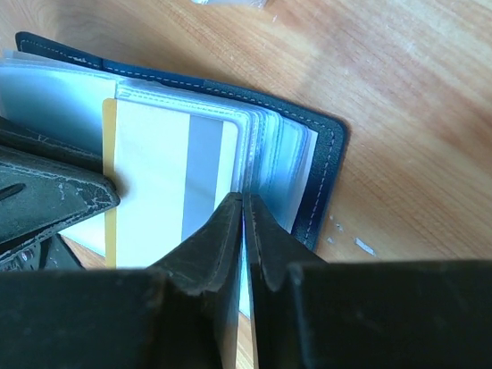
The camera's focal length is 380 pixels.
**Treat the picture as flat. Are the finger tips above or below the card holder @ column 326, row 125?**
below

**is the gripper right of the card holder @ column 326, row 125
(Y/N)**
N

